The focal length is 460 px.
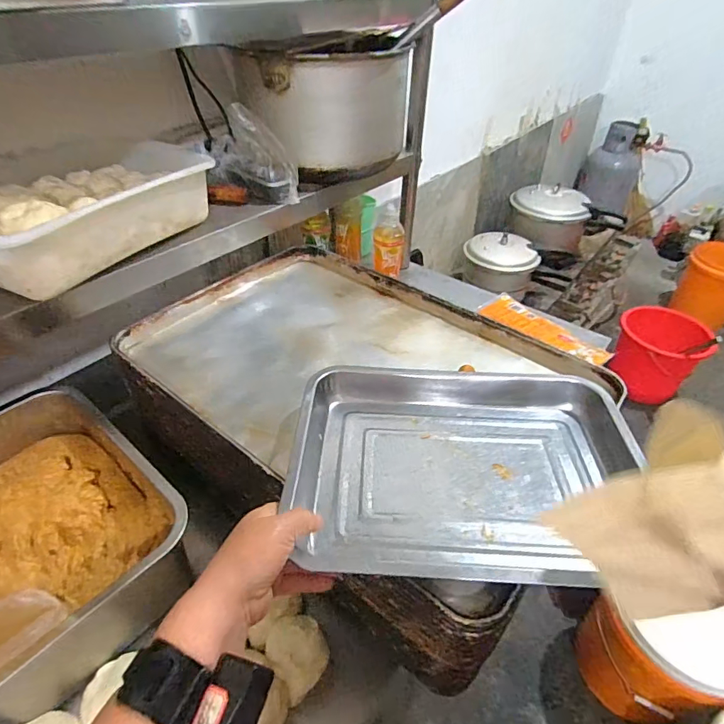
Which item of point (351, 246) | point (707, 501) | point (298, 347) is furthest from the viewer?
point (351, 246)

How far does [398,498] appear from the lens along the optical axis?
46.8cm

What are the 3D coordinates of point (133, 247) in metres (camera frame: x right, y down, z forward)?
(-0.314, -0.157, 0.636)

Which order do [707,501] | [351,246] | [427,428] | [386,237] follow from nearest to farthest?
1. [707,501]
2. [427,428]
3. [386,237]
4. [351,246]

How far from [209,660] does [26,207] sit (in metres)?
0.55

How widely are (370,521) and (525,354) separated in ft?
1.16

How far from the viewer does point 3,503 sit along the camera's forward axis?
1.894ft

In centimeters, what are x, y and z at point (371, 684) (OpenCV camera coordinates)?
(1.1, 37.9, 54.4)

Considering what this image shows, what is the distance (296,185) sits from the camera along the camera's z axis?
2.674ft

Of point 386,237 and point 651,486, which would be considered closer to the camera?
point 651,486

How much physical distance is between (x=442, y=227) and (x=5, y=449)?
166.7cm

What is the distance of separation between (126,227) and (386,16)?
627mm

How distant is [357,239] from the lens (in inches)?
46.45

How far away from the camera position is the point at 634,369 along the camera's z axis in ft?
6.47

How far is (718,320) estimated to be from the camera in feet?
7.36

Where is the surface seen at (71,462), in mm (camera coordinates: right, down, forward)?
(-395, 137, 631)

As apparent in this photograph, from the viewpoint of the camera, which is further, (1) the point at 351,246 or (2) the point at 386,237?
(1) the point at 351,246

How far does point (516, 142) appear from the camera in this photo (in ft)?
7.11

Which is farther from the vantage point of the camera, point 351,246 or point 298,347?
point 351,246

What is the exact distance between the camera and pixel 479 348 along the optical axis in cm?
67.8

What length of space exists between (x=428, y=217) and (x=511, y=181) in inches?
29.34

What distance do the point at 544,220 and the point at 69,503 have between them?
1970 mm

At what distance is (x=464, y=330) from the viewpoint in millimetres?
711
